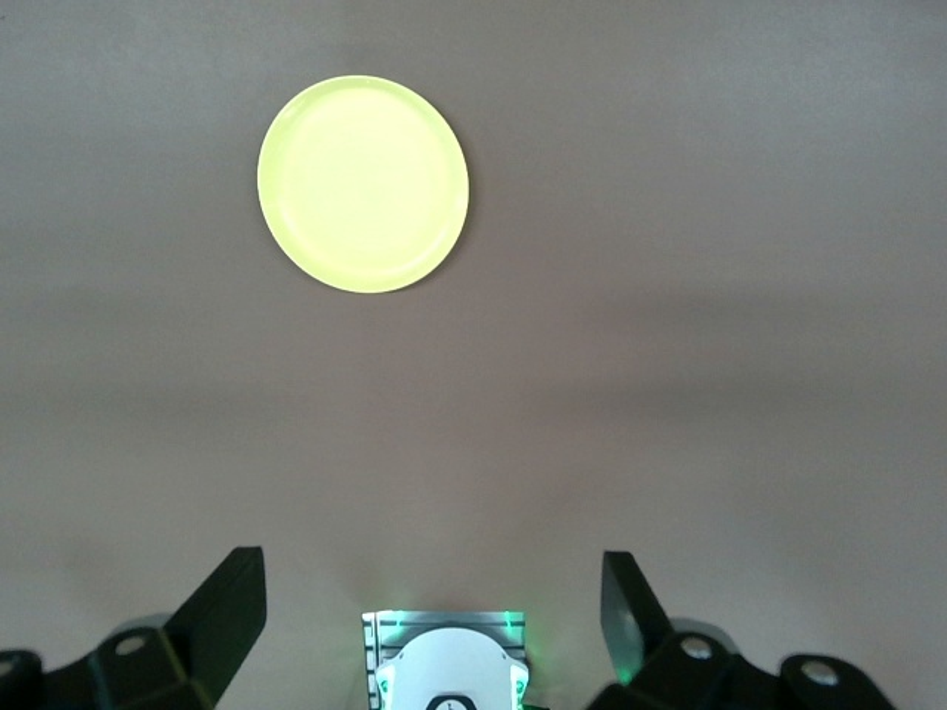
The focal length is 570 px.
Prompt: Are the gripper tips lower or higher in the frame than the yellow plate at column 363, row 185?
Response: lower

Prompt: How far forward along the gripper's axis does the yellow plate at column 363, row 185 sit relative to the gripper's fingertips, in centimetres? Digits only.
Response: 37.2

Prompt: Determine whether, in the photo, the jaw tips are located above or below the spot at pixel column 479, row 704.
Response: above

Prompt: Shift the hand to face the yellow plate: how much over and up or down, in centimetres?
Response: 8.8 left, 17.2 up

